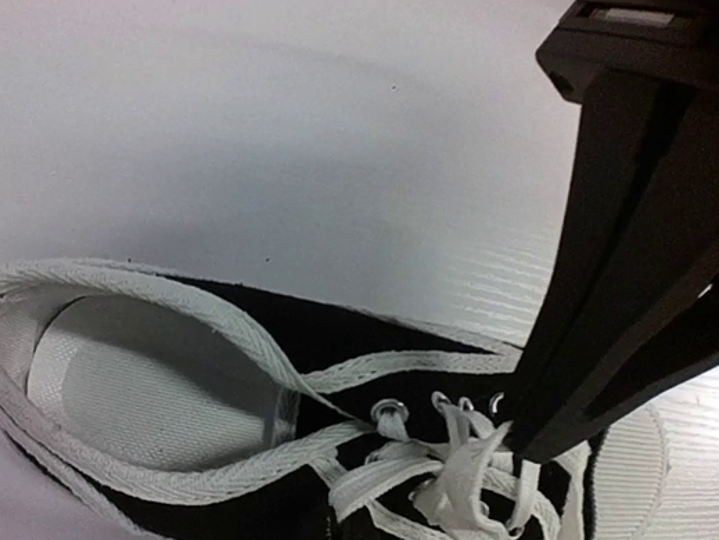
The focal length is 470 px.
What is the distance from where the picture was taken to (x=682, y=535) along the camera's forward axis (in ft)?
0.59

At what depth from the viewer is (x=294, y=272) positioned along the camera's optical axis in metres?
0.19

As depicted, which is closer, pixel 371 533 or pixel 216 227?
pixel 371 533

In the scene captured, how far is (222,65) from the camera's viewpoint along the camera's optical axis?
0.23 meters

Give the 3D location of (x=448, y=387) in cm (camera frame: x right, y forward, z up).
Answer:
(2.3, 12.0, -3.0)

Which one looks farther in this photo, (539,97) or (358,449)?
(539,97)

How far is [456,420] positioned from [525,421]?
0.91 inches

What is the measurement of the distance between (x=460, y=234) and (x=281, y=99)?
11.0 cm

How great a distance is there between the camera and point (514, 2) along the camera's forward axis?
1.032 feet

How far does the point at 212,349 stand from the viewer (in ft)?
0.44

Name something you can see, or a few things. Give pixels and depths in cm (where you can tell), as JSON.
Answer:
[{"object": "shared sneaker", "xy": [329, 339], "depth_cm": 11.3}, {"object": "laces", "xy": [464, 478]}]

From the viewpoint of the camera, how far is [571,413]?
0.277 feet

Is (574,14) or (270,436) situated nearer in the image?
(574,14)

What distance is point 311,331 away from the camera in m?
0.11

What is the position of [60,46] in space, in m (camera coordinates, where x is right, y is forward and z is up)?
(-0.168, 0.211, 0.129)

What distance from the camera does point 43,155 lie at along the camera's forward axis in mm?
184

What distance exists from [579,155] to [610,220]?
0.055 feet
